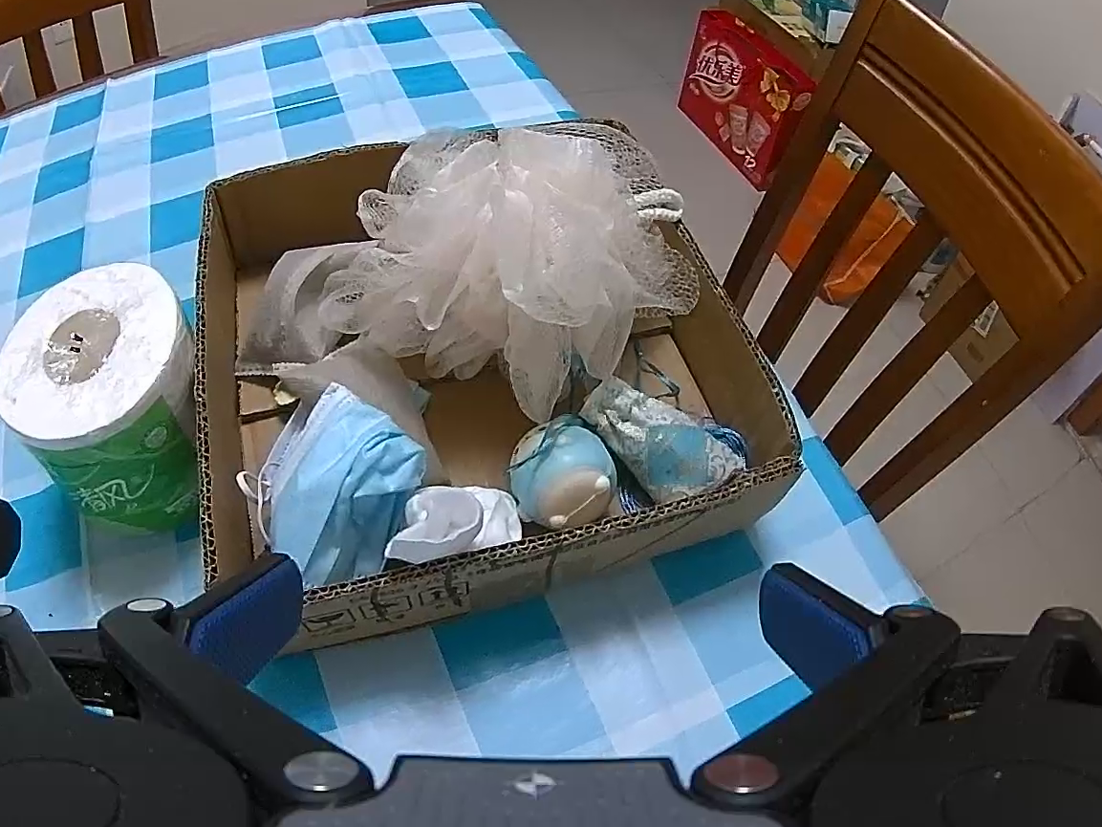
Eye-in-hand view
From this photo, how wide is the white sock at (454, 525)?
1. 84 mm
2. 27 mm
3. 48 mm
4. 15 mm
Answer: 2
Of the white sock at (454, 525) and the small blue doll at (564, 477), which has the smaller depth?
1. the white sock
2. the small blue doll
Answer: 1
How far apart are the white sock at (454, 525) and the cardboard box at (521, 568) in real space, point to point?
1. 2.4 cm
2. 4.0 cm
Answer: 2
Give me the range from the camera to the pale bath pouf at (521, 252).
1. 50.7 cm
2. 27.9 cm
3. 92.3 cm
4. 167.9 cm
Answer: 2
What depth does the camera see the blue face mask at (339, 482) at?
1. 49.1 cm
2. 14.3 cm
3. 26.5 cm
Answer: 3
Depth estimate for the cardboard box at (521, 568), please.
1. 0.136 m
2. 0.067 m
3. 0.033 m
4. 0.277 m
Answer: 4
